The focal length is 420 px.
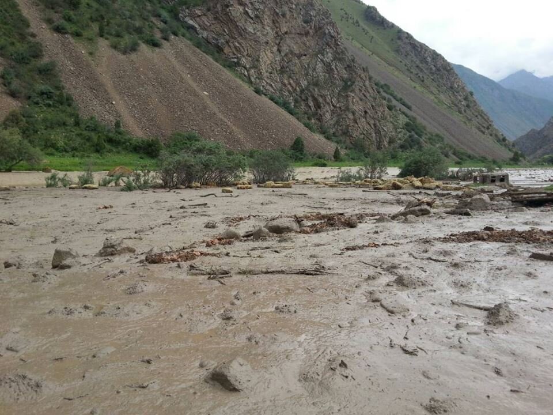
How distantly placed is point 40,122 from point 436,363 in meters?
35.9

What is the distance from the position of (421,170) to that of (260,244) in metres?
22.4

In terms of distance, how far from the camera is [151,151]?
34.3 m

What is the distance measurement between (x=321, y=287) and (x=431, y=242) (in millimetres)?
3005

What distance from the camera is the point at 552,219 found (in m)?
9.15

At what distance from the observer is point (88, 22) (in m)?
44.3

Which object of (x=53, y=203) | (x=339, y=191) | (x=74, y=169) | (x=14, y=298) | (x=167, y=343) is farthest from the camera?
(x=74, y=169)

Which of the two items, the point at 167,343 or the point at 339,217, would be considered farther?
the point at 339,217

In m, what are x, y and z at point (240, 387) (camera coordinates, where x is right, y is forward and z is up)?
(-0.22, 2.62, -1.11)

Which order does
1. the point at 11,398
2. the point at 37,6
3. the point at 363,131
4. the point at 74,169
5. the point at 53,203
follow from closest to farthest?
the point at 11,398, the point at 53,203, the point at 74,169, the point at 37,6, the point at 363,131

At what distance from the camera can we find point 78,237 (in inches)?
305

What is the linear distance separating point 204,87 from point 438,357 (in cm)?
4605

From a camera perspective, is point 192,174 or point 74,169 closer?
point 192,174

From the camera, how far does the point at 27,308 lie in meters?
4.05

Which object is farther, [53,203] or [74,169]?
[74,169]

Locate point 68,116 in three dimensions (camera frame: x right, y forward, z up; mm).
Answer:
(-17072, 34906, 7506)

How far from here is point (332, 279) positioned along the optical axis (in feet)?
16.1

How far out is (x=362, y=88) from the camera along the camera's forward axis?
64125 millimetres

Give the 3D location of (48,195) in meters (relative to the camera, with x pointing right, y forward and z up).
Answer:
(-8.32, 15.47, 0.43)

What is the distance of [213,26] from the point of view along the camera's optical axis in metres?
56.5

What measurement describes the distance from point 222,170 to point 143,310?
1750cm

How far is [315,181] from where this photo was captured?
76.5ft

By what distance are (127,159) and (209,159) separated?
45.6ft
